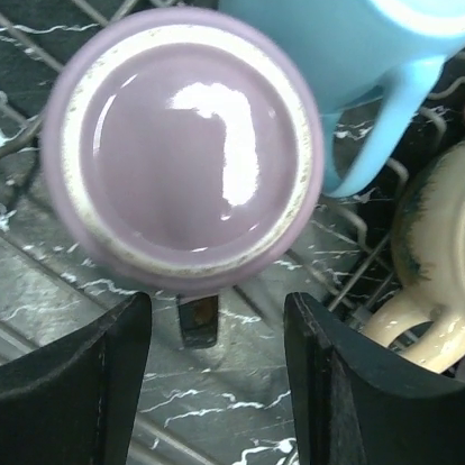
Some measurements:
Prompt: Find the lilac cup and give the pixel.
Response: column 180, row 145

